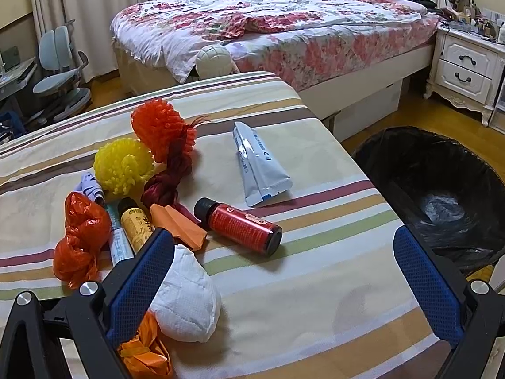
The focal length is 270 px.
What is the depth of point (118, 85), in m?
2.19
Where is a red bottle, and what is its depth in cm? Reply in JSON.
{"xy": [241, 225], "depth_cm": 18.2}
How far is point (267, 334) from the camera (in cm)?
14.0
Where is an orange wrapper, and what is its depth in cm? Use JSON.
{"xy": [145, 353], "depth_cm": 10.8}
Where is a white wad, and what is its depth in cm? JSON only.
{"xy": [186, 295], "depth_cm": 12.9}
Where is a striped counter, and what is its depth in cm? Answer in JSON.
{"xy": [301, 300], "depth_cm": 15.9}
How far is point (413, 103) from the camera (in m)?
1.68
